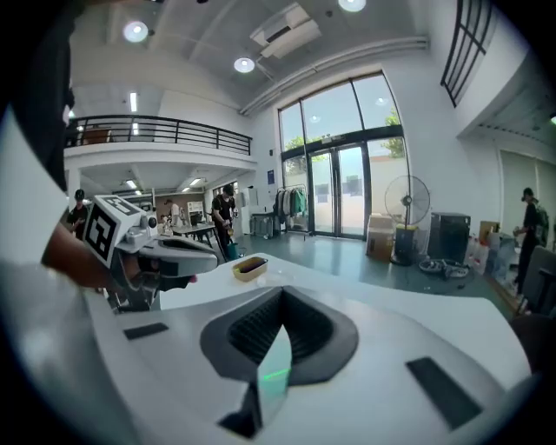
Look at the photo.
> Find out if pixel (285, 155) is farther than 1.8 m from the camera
Yes.
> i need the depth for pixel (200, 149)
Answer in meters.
3.21 m.
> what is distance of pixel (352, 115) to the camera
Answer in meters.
2.68 m.
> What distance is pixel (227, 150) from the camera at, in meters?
4.10 m.
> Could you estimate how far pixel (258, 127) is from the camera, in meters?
4.43 m.
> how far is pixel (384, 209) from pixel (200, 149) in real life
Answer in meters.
5.24 m.
